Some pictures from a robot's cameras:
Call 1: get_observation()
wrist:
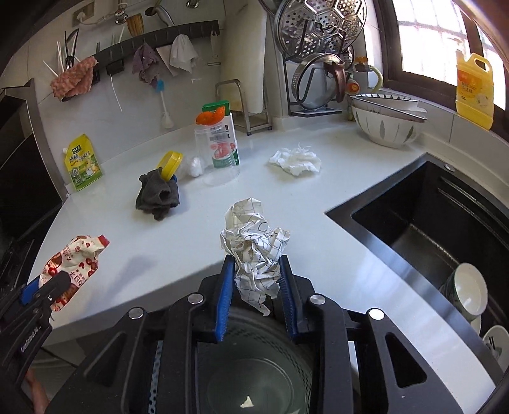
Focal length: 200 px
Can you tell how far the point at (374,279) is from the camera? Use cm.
15.2

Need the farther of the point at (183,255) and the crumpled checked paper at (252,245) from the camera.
point at (183,255)

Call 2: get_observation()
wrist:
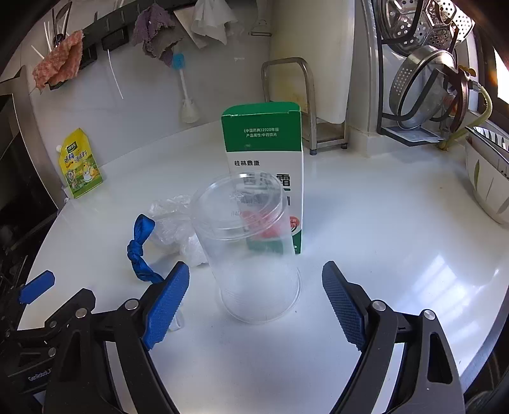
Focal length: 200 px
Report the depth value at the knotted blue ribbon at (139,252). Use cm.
15.5

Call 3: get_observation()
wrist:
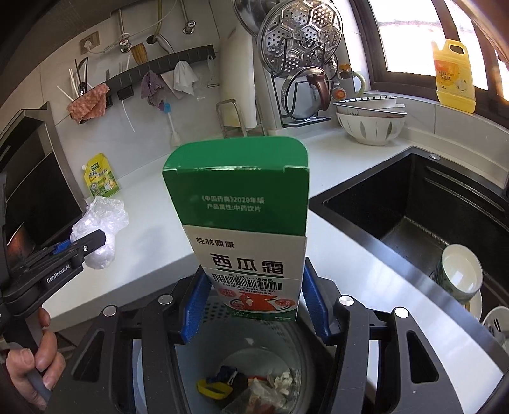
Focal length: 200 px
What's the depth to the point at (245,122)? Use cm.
53.9

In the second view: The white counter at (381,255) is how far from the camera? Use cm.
15.7

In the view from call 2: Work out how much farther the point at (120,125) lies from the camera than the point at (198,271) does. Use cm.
19.1

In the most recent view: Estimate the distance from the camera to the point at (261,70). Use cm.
46.7

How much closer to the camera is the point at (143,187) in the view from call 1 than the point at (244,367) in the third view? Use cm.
7.3

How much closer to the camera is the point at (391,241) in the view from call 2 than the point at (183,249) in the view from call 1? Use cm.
5.1

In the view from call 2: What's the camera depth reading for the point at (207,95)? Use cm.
39.3

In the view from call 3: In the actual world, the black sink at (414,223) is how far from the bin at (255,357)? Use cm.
55.8

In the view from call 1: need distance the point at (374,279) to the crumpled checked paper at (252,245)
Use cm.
12.5

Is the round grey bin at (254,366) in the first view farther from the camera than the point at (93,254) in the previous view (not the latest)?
no

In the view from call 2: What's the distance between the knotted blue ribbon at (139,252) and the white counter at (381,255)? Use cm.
22.7

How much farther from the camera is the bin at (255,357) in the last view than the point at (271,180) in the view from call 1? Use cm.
7.6

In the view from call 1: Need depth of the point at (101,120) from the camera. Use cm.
44.8

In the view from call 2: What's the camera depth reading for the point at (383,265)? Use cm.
14.9

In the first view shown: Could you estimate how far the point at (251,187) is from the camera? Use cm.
29.9

